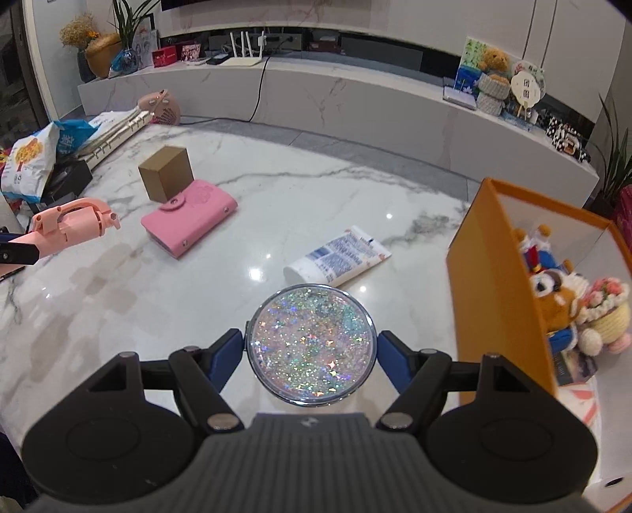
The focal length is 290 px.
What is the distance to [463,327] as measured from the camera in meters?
0.241

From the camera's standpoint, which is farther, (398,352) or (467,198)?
(467,198)

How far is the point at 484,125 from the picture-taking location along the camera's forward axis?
0.921 metres

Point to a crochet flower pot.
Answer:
(608, 312)

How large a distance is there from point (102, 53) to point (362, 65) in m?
1.662

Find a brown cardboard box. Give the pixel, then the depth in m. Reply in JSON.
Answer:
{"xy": [168, 174], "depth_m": 0.329}

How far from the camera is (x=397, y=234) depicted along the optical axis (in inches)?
13.13

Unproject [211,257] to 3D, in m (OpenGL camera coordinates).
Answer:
(-0.106, 0.009, -0.303)

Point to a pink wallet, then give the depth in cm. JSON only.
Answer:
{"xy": [190, 221], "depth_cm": 31.0}

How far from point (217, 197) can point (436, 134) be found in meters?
1.042

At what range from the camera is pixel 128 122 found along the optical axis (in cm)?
47.6

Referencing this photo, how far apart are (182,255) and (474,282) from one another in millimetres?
295

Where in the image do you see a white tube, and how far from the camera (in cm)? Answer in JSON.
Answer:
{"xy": [340, 257], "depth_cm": 28.4}

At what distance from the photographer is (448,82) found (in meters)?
1.074

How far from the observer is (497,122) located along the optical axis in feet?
2.920

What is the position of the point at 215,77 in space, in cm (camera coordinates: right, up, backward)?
(-46.8, 91.1, -118.1)

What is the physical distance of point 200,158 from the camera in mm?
426

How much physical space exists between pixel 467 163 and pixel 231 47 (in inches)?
50.82

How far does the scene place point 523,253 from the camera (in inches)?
9.32

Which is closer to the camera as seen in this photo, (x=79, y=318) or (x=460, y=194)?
(x=79, y=318)

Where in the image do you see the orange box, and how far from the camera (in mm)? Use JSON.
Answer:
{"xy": [494, 284], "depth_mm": 199}

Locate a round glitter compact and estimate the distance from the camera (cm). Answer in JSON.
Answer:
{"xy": [310, 347], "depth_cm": 13.1}
